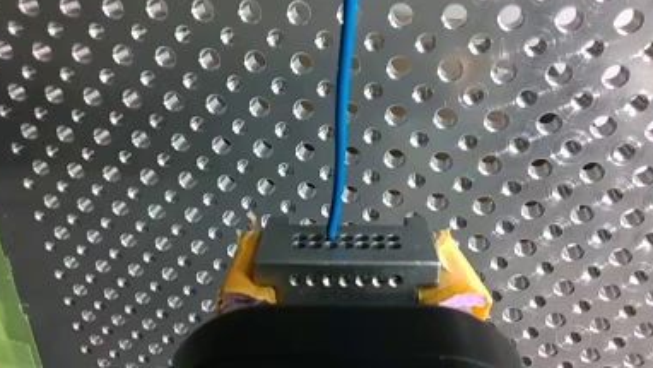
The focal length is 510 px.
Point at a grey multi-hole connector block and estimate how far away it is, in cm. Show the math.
Pixel: (370, 267)
Opposite edges: (255, 261), (438, 261)
Span in pixels = 438 - 255 = 183 px
True span ~ 4.0 cm
Depth = focal length * true span / span in pixels = 510 * 4.0 / 183 = 11.1 cm
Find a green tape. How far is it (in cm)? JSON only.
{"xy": [2, 331], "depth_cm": 33.4}
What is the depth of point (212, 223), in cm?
26.0
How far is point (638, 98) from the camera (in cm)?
19.6
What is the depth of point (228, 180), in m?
0.249
